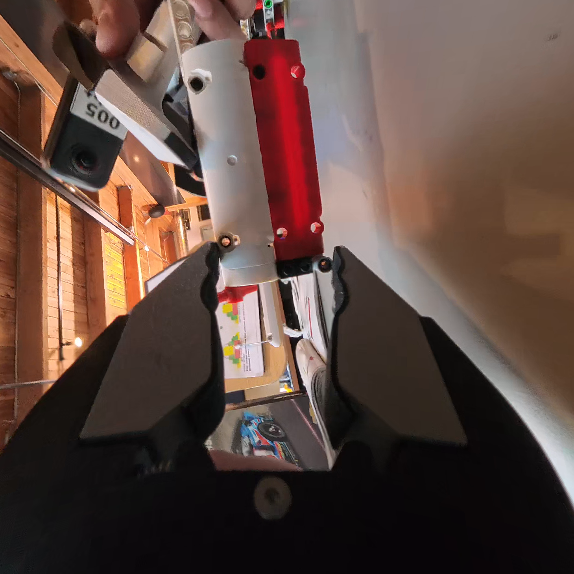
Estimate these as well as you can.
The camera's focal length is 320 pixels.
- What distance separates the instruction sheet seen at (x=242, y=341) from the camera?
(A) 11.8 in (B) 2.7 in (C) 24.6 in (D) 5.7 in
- (C) 24.6 in
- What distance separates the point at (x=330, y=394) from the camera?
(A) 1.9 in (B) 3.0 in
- (B) 3.0 in
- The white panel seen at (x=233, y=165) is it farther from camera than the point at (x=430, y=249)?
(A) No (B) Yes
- (B) Yes
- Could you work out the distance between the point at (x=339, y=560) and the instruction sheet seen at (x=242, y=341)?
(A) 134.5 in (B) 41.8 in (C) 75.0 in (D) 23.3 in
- (D) 23.3 in
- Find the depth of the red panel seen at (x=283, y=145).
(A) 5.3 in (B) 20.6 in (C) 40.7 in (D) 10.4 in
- (A) 5.3 in
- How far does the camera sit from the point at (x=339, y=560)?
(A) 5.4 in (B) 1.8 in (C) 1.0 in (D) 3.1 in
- (B) 1.8 in
